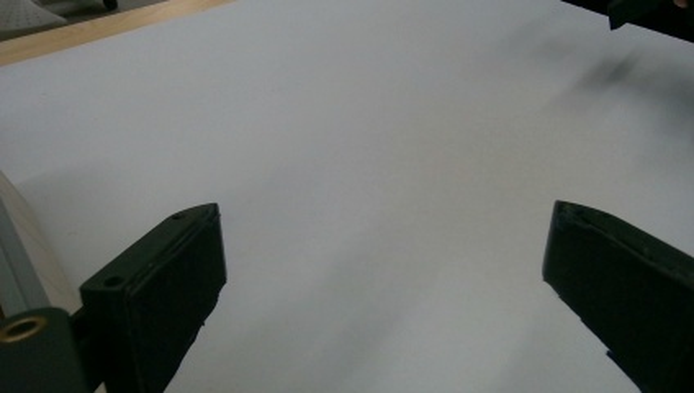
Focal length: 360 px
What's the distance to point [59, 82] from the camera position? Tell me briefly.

Looking through the camera, point [59, 82] is about 0.293 m away.

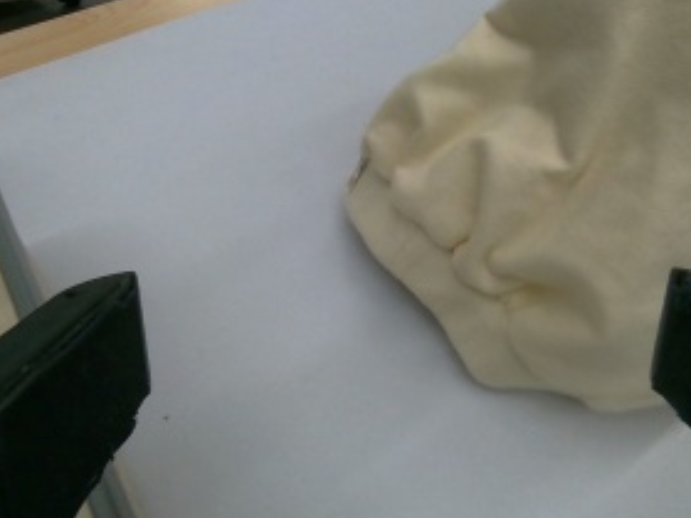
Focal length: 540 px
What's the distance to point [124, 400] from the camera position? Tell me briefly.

Looking through the camera, point [124, 400] is about 0.082 m away.

